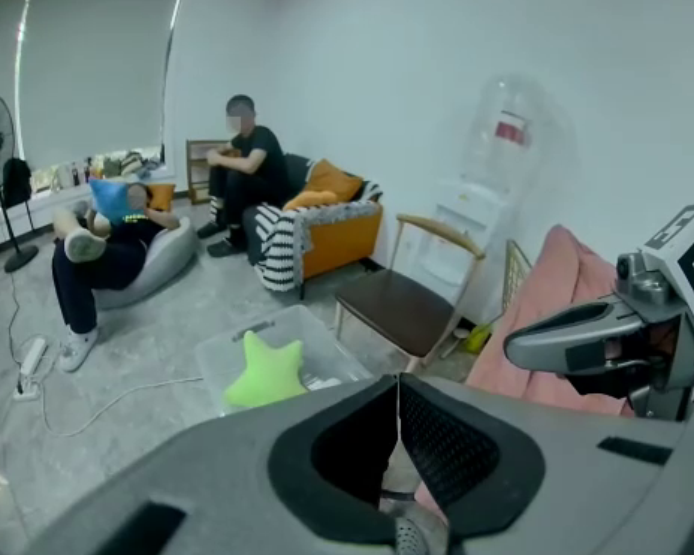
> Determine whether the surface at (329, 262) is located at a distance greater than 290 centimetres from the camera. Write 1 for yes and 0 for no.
0
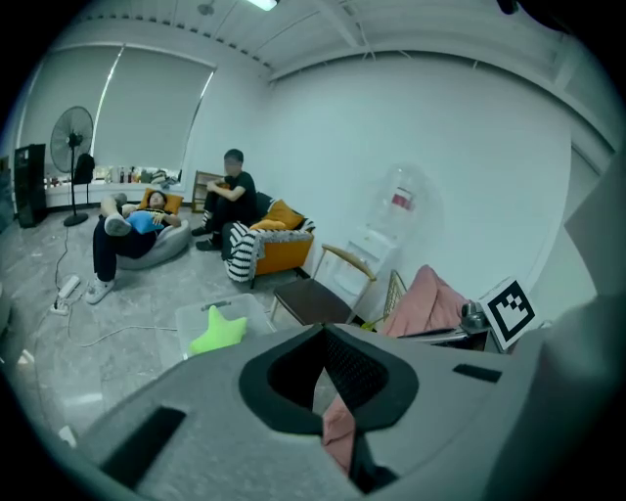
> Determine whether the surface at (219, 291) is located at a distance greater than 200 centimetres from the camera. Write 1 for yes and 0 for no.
0
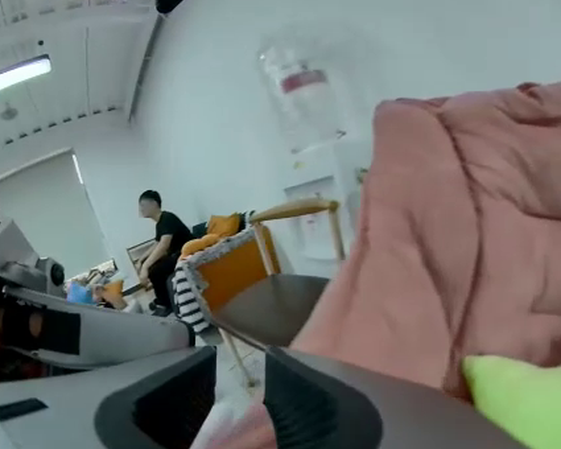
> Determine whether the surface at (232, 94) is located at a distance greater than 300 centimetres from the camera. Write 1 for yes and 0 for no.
0
